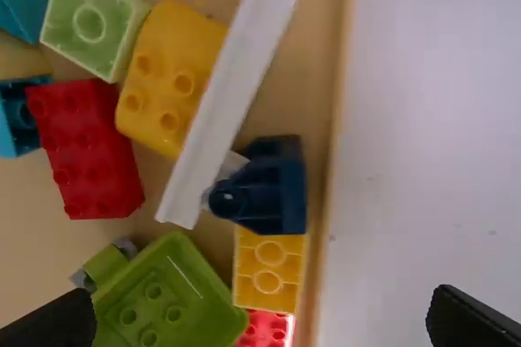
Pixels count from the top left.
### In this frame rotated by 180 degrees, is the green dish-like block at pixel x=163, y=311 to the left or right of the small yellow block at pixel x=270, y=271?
right

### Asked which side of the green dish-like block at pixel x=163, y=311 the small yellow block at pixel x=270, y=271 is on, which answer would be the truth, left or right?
right

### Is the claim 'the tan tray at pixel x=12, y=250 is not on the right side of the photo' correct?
yes

